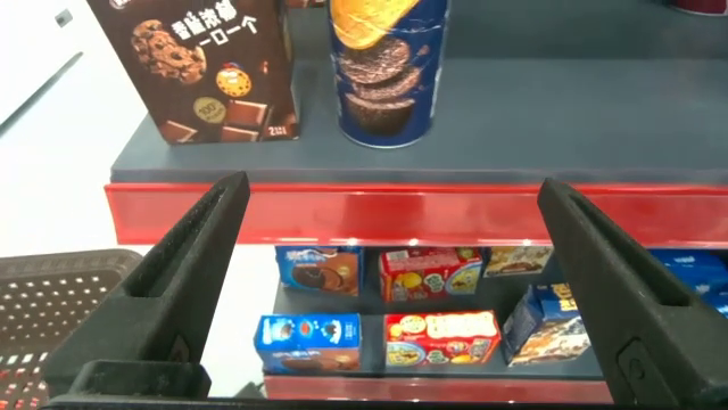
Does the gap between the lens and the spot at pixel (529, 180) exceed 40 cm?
No
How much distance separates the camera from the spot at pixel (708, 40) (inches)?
11.3 in.
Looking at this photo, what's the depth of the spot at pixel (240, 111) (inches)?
Estimated at 7.6 in.
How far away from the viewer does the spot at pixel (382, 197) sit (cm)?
Around 19.4 cm.
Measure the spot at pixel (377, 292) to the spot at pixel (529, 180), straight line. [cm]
The distance is about 38.1 cm.
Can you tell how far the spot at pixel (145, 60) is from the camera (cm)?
Roughly 16.8 cm from the viewpoint.
